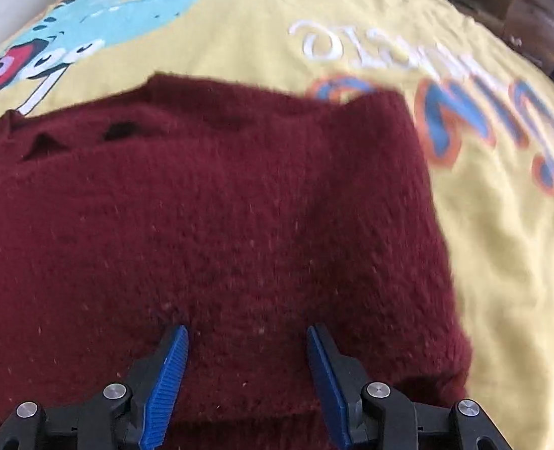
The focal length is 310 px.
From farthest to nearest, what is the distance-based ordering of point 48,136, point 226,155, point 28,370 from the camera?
point 48,136, point 226,155, point 28,370

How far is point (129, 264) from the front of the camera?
0.385 ft

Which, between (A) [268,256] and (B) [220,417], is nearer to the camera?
(B) [220,417]

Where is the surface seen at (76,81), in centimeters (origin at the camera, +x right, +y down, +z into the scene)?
(-20.7, -15.9, 25.5)

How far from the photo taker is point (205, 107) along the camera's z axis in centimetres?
18.9

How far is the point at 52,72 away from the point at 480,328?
1.579 ft

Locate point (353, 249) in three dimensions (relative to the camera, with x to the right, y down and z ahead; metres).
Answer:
(0.029, 0.009, 0.116)

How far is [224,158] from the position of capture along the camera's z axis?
5.99 inches

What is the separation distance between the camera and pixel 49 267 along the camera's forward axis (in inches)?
4.54

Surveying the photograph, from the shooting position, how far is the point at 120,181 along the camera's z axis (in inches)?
5.40

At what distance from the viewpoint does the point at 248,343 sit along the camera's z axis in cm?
10.8

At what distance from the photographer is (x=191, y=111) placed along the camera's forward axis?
0.617 ft

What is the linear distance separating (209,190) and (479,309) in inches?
5.67

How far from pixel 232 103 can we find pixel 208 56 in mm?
119

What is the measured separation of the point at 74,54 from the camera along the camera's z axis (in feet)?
1.012

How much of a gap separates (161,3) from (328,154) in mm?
499

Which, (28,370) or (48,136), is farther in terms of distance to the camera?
(48,136)

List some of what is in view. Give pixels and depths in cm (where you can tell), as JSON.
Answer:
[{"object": "bedspread", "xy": [532, 284]}, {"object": "sweater", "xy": [181, 233], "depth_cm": 12.5}]
